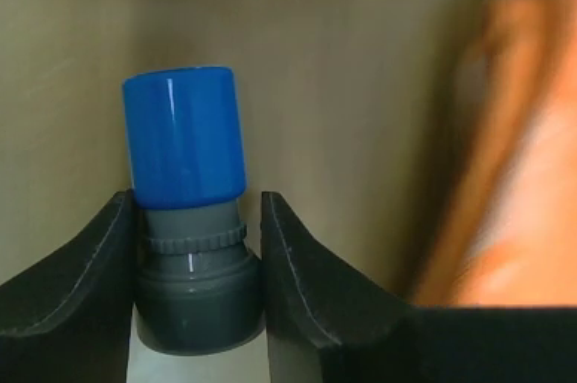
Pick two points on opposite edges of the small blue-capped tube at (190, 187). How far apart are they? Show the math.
Real size ≈ 6.2 cm
Edge pixels: (183, 69), (202, 352)
Size in the image = √((202 − 183)² + (352 − 69)²) = 284 px
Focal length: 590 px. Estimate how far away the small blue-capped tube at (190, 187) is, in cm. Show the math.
Distance = focal length × real size ÷ size in the image = 590 × 6.2 ÷ 284 = 12.9 cm
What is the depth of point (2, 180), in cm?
14.9
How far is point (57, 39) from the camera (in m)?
0.148
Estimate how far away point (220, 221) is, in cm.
13.0
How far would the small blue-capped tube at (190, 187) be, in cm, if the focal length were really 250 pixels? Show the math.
Distance = focal length × real size ÷ size in the image = 250 × 6.2 ÷ 284 = 5.5 cm
